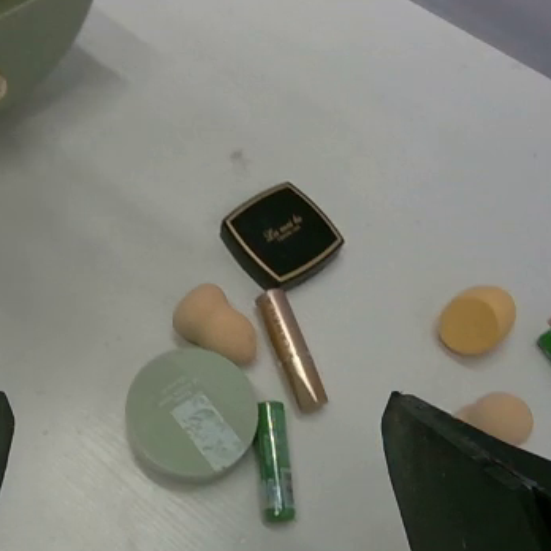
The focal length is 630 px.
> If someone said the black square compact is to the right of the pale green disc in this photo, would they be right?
Yes
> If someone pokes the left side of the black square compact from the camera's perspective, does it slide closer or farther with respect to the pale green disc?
Farther
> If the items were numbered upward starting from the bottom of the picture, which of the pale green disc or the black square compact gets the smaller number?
The pale green disc
